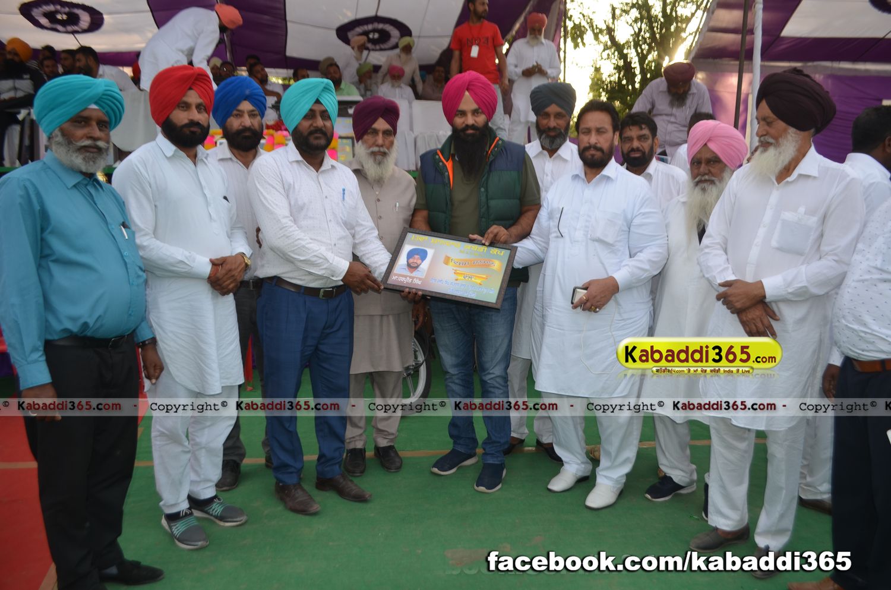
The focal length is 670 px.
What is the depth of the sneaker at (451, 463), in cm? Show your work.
Edge pixels: (431, 472), (474, 452)
Real span parallel to the image plane ≈ 24.0 cm
Span in pixels = √((474 − 431)² + (472 − 452)²) = 47 px
Depth = focal length × real span / span in pixels = 670 × 24.0 / 47 = 342.1 cm
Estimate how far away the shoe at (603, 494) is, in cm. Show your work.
Edge pixels: (587, 496), (619, 495)
Real span parallel to the image plane ≈ 14.3 cm
Span in pixels = √((619 − 587)² + (496 − 495)²) = 32 px
Depth = focal length × real span / span in pixels = 670 × 14.3 / 32 = 299.4 cm
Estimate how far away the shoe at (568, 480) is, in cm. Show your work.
Edge pixels: (552, 492), (585, 475)
Real span parallel to the image plane ≈ 17.8 cm
Span in pixels = √((585 − 552)² + (492 − 475)²) = 37 px
Depth = focal length × real span / span in pixels = 670 × 17.8 / 37 = 322.3 cm
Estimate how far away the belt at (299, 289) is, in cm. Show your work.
Edge pixels: (262, 280), (347, 290)
Real span parallel to the image plane ≈ 36.5 cm
Span in pixels = √((347 − 262)² + (290 − 280)²) = 86 px
Depth = focal length × real span / span in pixels = 670 × 36.5 / 86 = 284.4 cm
